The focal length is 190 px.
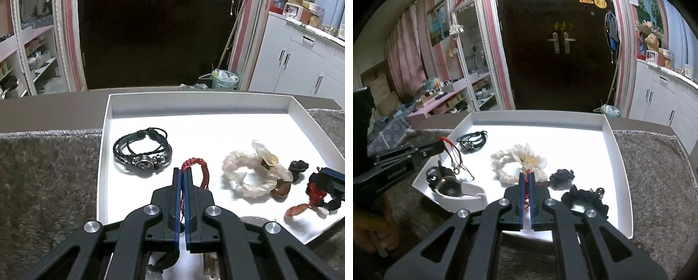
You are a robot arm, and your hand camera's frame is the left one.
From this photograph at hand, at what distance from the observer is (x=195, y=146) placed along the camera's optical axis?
0.247 metres

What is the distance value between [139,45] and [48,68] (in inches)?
42.59

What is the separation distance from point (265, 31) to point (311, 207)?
5.124 feet

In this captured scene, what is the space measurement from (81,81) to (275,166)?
175.6 centimetres

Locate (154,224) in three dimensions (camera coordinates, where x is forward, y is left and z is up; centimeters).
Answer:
(7.6, 0.8, -3.7)

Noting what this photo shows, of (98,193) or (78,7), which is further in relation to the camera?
(78,7)

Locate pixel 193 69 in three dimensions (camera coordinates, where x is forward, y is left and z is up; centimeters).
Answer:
(178.2, -20.4, 69.8)

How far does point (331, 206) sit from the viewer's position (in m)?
0.175

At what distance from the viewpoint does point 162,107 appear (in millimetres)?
282

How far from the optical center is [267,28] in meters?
1.207

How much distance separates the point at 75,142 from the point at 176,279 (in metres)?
0.201

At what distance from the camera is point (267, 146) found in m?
0.259

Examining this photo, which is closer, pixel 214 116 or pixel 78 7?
pixel 214 116

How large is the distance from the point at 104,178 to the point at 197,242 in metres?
0.138

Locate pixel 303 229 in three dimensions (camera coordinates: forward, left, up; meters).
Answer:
(0.165, -0.150, -0.109)

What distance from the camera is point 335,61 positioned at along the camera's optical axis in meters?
0.687

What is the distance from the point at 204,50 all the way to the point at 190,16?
1.199 ft

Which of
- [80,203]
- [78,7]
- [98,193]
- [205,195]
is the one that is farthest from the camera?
[78,7]

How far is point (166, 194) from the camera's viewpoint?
9.8 centimetres

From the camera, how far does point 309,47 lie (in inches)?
33.47

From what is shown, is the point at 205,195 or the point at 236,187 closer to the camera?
the point at 205,195

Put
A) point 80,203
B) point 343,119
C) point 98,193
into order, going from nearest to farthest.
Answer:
point 98,193
point 80,203
point 343,119

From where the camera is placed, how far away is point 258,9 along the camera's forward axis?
1.168 m
